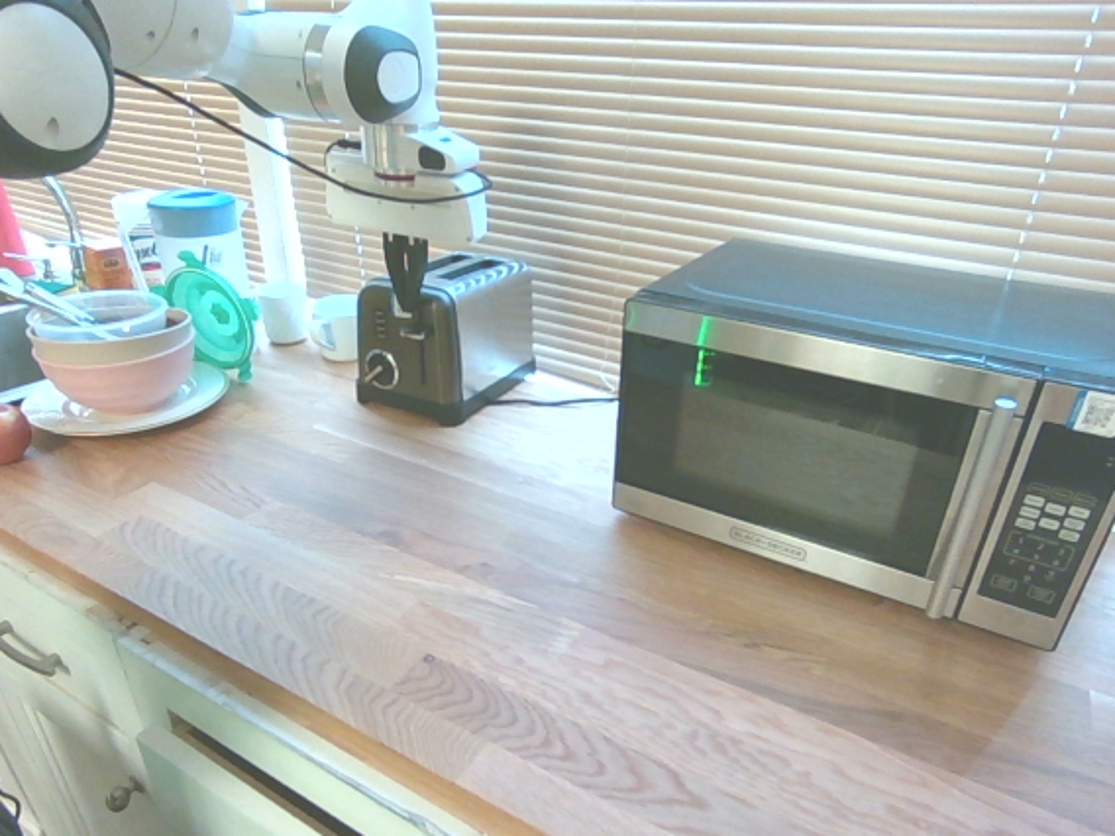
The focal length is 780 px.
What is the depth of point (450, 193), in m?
0.850
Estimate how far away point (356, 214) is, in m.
0.911
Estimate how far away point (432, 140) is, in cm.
82.1
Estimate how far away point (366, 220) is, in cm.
91.0
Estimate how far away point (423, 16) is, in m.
0.771
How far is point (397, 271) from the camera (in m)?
0.935
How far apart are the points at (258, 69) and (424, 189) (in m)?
0.199
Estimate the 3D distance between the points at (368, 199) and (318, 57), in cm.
19.8
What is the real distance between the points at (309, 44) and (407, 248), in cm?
24.7
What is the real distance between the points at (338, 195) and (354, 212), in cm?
2.7
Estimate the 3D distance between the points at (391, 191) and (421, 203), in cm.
4.1
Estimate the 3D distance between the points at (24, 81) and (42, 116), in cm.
1.7
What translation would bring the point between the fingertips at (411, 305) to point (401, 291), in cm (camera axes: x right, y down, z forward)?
-0.9, -1.3, -1.6
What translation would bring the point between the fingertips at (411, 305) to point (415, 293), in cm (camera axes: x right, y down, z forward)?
0.9, -0.9, -2.3
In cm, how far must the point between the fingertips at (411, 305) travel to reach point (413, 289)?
2.9
